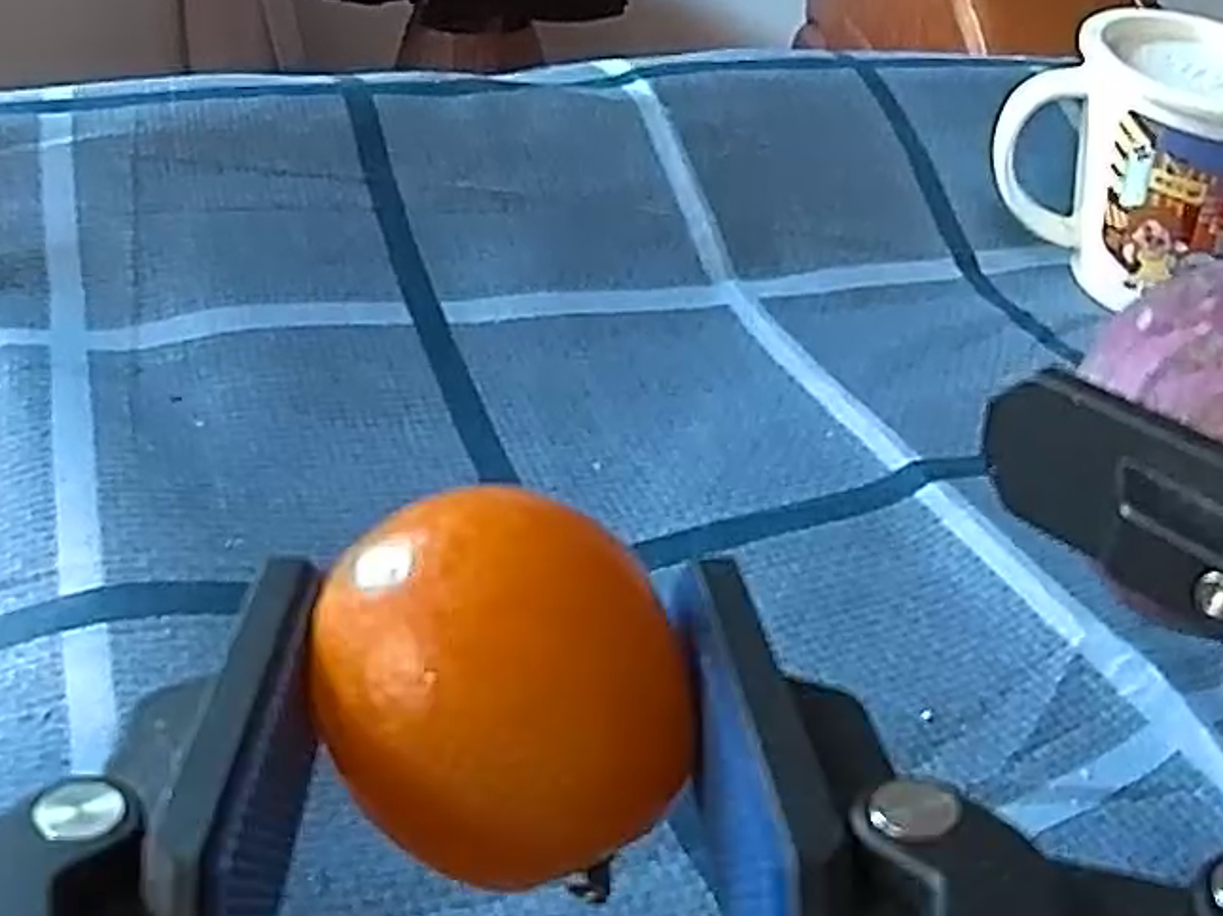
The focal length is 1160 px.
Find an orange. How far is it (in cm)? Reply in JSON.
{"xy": [504, 706], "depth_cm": 9.4}
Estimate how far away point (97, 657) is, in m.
0.218
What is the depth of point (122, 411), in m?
0.290
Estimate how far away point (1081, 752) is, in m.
0.200
